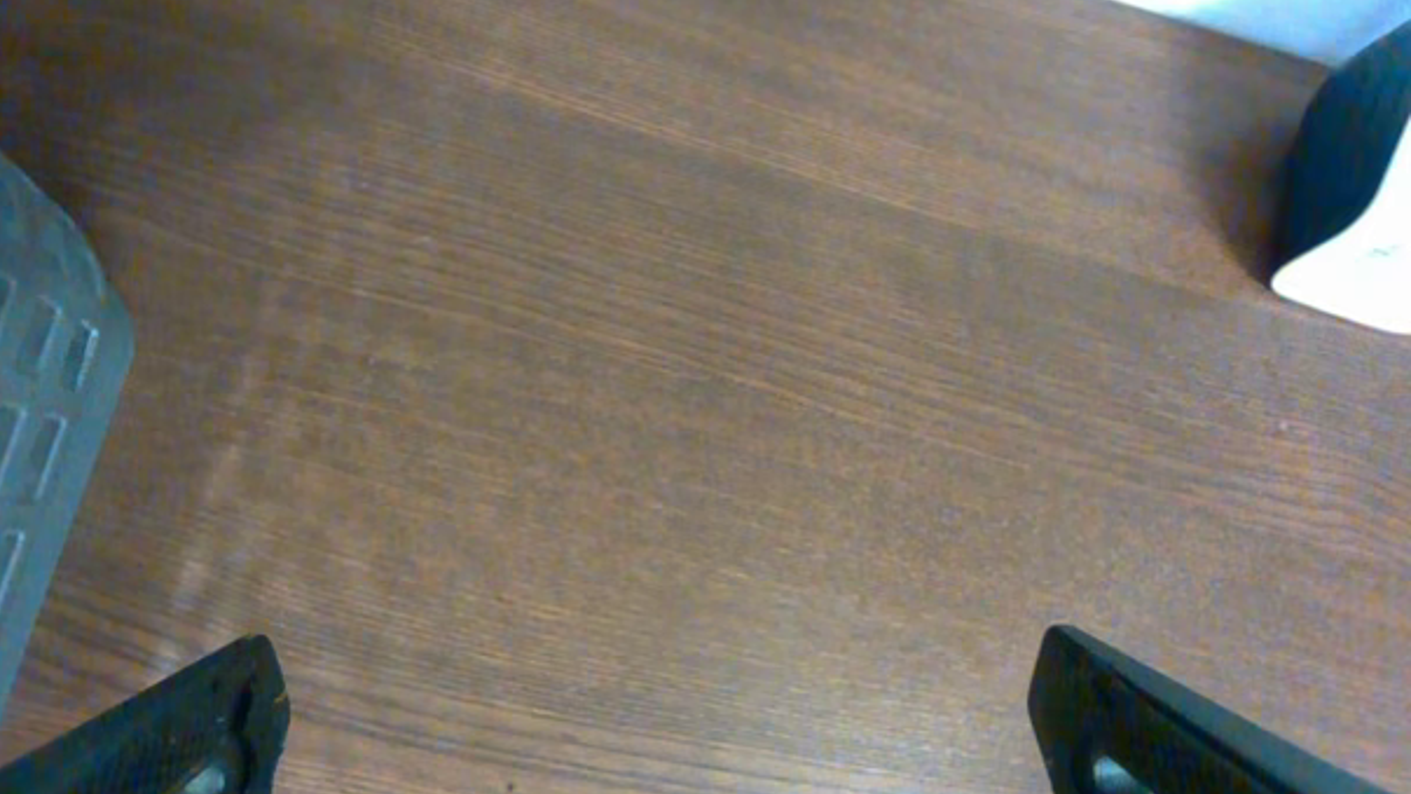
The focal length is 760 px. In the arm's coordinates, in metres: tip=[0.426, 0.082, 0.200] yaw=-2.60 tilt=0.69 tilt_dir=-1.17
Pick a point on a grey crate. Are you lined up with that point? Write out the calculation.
Grey crate: pixel (19, 317)
Spot straight below the gripper: (601, 607)
Offset right in the picture ~ -0.170 m
Offset up in the picture ~ 0.082 m
Picture right, in the arm's axes = (cos(yaw), sin(yaw)) = (cos(-2.60), sin(-2.60)) = (-0.857, -0.516)
Picture up, in the arm's axes = (-sin(yaw), cos(yaw)) = (0.516, -0.857)
Move = offset right * picture right + offset up * picture up = -0.170 * (-0.857, -0.516) + 0.082 * (0.516, -0.857) = (0.188, 0.017) m
Target = tip + move = (0.426, 0.082) + (0.188, 0.017) = (0.614, 0.099) m
Length of the move = sqrt(0.188**2 + 0.017**2) = 0.189 m
Lined up (within 0.02 m)? 0.189 >= 0.02, so no
